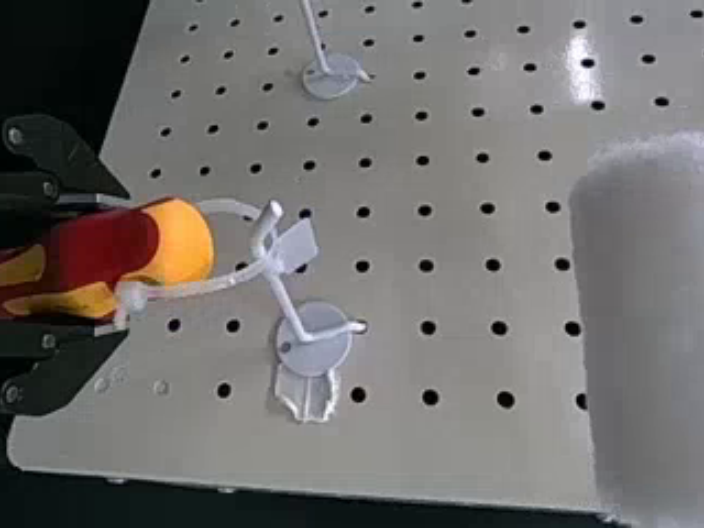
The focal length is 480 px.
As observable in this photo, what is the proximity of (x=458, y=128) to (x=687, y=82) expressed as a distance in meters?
0.12

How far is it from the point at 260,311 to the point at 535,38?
213 mm

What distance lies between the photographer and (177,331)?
0.22 meters

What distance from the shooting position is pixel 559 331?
0.663 ft

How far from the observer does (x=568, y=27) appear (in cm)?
27.2

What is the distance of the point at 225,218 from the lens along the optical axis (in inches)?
9.54

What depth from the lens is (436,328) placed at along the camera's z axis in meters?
0.21

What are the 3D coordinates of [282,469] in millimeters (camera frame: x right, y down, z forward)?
(-28, 82, 190)

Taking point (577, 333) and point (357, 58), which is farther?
point (357, 58)

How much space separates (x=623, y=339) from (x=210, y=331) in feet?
0.55

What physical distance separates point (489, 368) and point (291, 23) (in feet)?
0.79

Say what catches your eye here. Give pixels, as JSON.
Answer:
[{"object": "red-and-yellow screwdriver handle", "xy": [106, 249]}, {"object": "peg hook", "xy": [269, 223]}]

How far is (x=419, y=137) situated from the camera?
250mm

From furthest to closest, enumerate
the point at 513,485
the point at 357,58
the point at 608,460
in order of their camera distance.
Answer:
the point at 357,58
the point at 513,485
the point at 608,460

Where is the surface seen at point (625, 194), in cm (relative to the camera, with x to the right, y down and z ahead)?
(6.1, -1.6, 11.0)

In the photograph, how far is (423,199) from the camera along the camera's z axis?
0.770 feet

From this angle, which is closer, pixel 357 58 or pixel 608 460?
pixel 608 460

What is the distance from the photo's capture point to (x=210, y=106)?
276 millimetres
